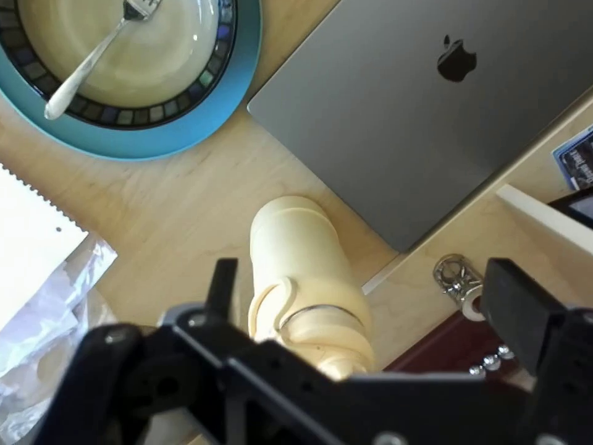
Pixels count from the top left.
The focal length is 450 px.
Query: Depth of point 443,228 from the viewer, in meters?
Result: 0.530 m
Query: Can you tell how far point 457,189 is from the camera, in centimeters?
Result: 51.8 cm
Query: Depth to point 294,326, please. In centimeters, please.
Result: 30.2 cm
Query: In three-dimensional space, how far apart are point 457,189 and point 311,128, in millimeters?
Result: 181 mm
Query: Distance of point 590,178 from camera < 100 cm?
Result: yes
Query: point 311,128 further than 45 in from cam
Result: no
